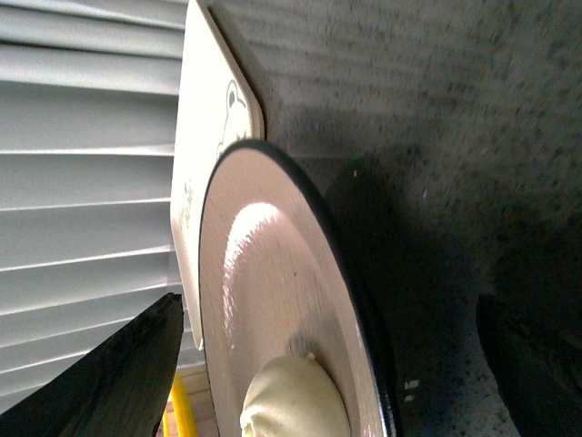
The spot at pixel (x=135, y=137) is 64 mm above the table.
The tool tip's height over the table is 57 mm.
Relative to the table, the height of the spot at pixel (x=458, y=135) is 0 mm.
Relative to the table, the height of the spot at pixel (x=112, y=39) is 91 mm.
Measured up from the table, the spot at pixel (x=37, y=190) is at 207 mm.
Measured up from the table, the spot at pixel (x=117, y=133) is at 89 mm.
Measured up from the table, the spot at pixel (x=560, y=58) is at 0 mm.
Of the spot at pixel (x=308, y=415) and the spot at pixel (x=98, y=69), the spot at pixel (x=98, y=69) is higher.
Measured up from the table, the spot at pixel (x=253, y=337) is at 23 mm.
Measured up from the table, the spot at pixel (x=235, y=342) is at 32 mm.
